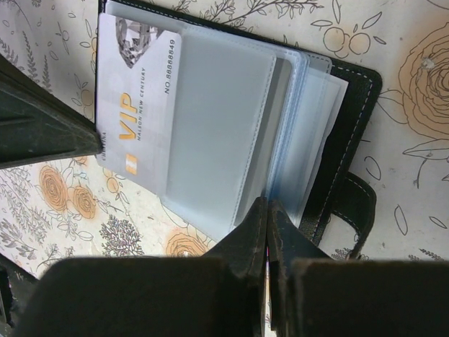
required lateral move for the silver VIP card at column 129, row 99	left
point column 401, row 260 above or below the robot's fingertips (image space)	below
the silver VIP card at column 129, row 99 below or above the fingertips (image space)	above
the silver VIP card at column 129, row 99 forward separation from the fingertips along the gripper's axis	2 in
